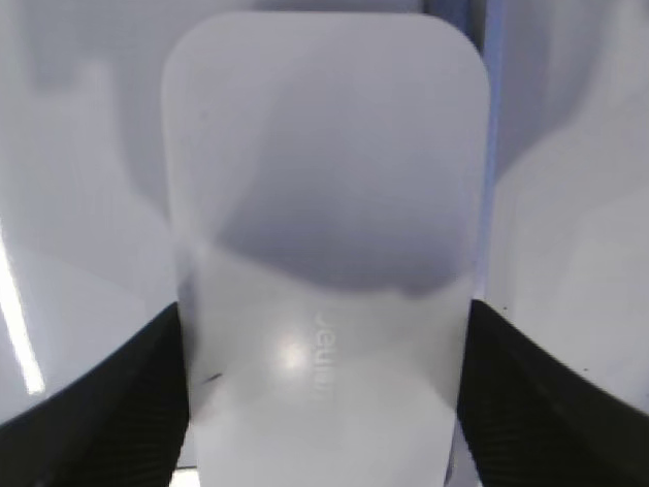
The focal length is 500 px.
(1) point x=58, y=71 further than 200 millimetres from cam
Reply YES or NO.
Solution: NO.
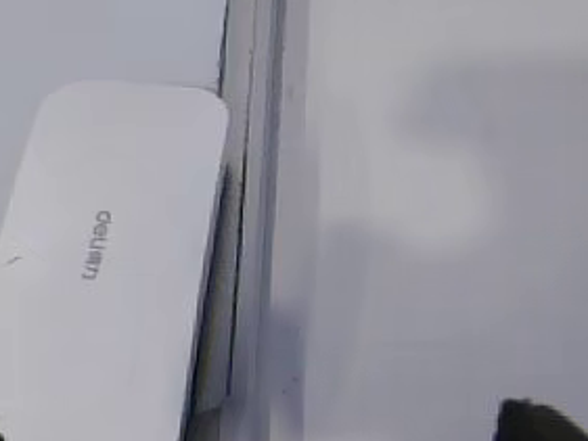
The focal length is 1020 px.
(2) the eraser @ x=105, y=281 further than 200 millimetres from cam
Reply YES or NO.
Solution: YES.
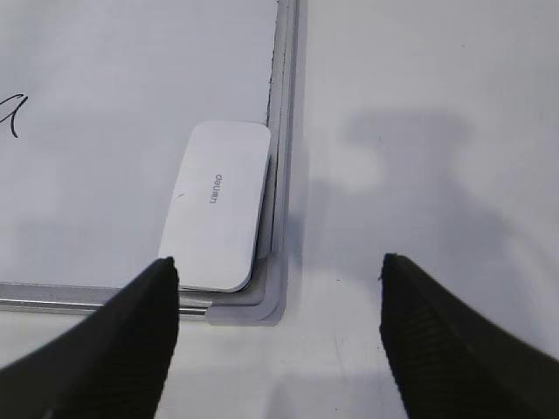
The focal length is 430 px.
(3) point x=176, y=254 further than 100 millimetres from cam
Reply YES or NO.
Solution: YES.
